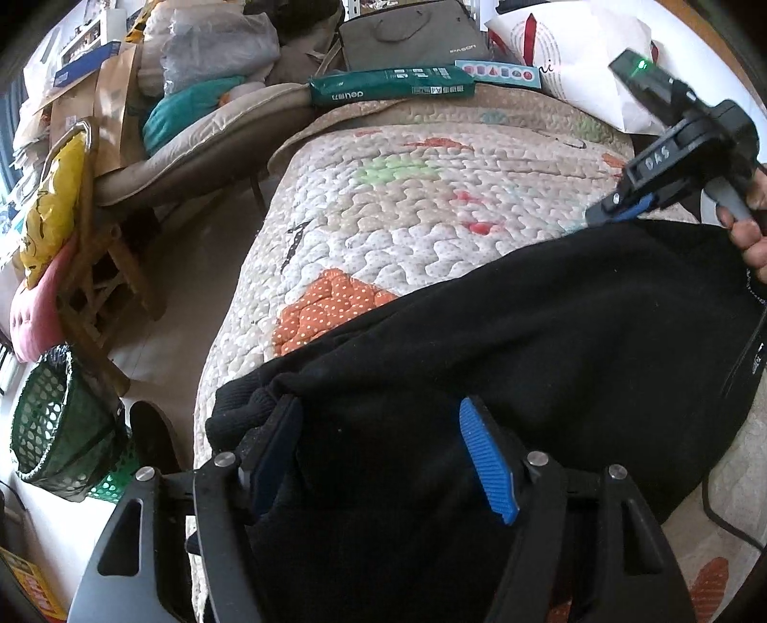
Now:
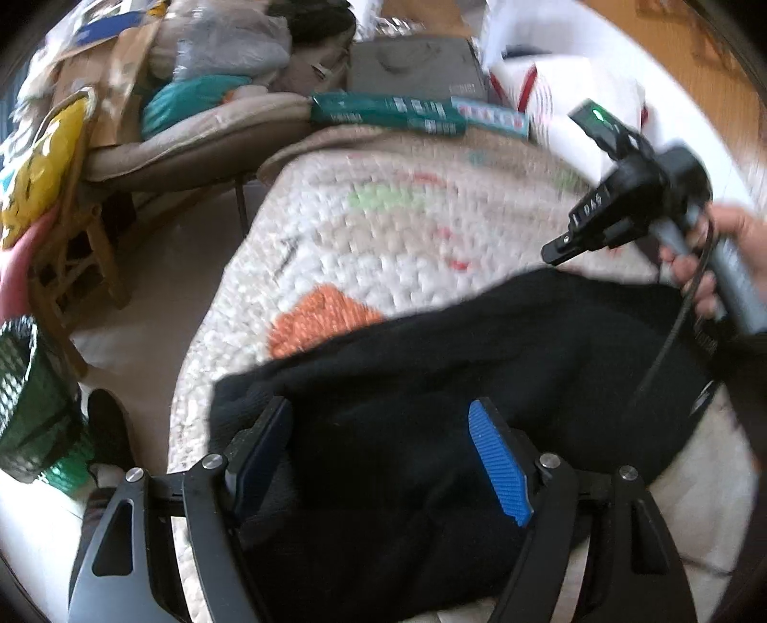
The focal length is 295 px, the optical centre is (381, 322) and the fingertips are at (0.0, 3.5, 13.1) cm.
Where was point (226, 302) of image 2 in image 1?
[239, 302]
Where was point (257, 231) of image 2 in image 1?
[267, 225]
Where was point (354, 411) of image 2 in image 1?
[363, 404]
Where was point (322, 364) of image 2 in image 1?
[326, 359]
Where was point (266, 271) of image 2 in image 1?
[274, 265]
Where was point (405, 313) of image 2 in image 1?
[418, 289]
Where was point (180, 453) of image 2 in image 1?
[201, 460]
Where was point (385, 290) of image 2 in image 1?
[397, 267]
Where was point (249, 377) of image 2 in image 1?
[252, 382]
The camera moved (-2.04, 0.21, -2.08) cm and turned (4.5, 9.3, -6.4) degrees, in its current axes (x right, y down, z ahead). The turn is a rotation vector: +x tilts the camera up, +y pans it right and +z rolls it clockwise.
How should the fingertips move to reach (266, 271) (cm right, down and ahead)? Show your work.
Same point in image 1: (274, 265)
Lens distortion: small
With the camera's turn undone = (274, 265) rotated by (-4.5, -9.3, 6.4) degrees = (224, 270)
Disparity in x = 224 - 266 = -42 px
Pixels from centre = 224 - 381 = -157 px
Depth = (focal length · move right - pixels from centre · move ahead) / disparity = (295 · (-2.04) - (-157) · (-2.08)) / (-42) = (-601.8 - 326.56) / (-42) = -928.36 / (-42) = 22.1 cm
Right of the camera ≈ -9.2 cm
Down from the camera ≈ -4.0 cm
From the fingertips = (right, down, depth) - fingertips = (-9.2, -4.0, 22.1) - (0.0, 3.5, 13.1) = (-9.2, -7.5, 9.0) cm
Would closing now pinch that exact spot? no
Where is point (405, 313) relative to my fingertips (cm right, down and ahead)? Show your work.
Same point in image 1: (418, 289)
Lens distortion: small
With the camera's turn undone = (418, 289) rotated by (-4.5, -9.3, 6.4) degrees = (372, 314)
Disparity in x = 372 - 405 = -33 px
Pixels from centre = 372 - 381 = -9 px
Depth = (focal length · move right - pixels from centre · move ahead) / disparity = (295 · (-2.04) - (-9) · (-2.08)) / (-33) = (-601.8 - 18.72) / (-33) = -620.52 / (-33) = 18.8 cm
Right of the camera = (x - centre x) · depth / focal length = (405 - 381) · 18.8 / 295 = 1.5 cm
Down from the camera = (y - centre y) · depth / focal length = (313 - 322) · 18.8 / 295 = -0.6 cm
From the fingertips = (right, down, depth) - fingertips = (1.5, -0.6, 18.8) - (0.0, 3.5, 13.1) = (1.5, -4.1, 5.7) cm
Would closing now pinch that exact spot? no
